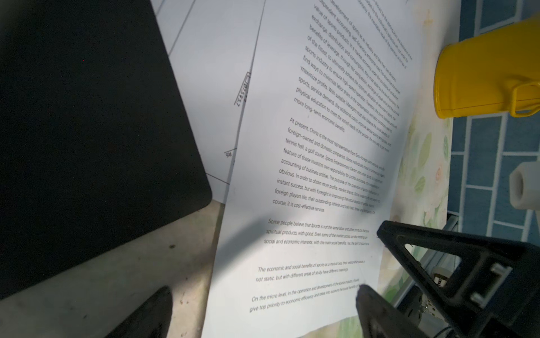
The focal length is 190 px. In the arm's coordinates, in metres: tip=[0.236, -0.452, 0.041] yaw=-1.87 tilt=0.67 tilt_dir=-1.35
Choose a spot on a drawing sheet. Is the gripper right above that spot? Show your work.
Drawing sheet: pixel (210, 87)
Going straight down, the gripper lands at: (237, 267)
Error right in the picture ≈ -0.013 m
Error up in the picture ≈ 0.094 m
Picture right, in the arm's axes = (cos(yaw), sin(yaw)) = (cos(-1.87), sin(-1.87)) = (-0.295, -0.956)
Picture up, in the arm's axes = (-sin(yaw), cos(yaw)) = (0.956, -0.295)
Move = error right × picture right + error up × picture up = -0.013 × (-0.295, -0.956) + 0.094 × (0.956, -0.295) = (0.094, -0.015) m
Target = tip + move = (0.236, -0.452) + (0.094, -0.015) = (0.330, -0.467) m
Length of the move = √(0.094² + (-0.015)²) = 0.095 m
Lined up (within 0.02 m)? 0.095 ≥ 0.02, so no
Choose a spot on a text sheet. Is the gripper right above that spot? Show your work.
Text sheet: pixel (306, 175)
Going straight down, the gripper lands at: (237, 267)
Error right in the picture ≈ 0.055 m
Error up in the picture ≈ 0.049 m
Picture right, in the arm's axes = (cos(yaw), sin(yaw)) = (cos(-1.87), sin(-1.87)) = (-0.295, -0.956)
Picture up, in the arm's axes = (-sin(yaw), cos(yaw)) = (0.956, -0.295)
Move = error right × picture right + error up × picture up = 0.055 × (-0.295, -0.956) + 0.049 × (0.956, -0.295) = (0.031, -0.067) m
Target = tip + move = (0.236, -0.452) + (0.031, -0.067) = (0.267, -0.519) m
Length of the move = √(0.031² + (-0.067)²) = 0.074 m
Lined up (within 0.02 m)? 0.074 ≥ 0.02, so no
